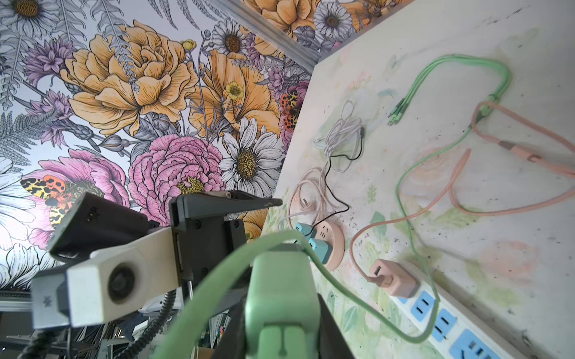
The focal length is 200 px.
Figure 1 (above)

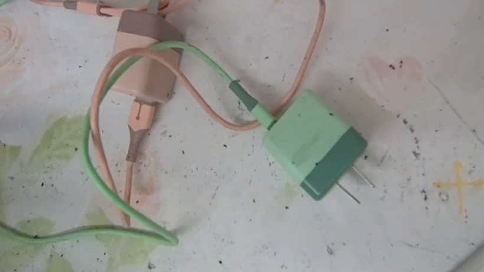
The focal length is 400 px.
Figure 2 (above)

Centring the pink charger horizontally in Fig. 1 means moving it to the left.
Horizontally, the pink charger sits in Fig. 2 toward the left.
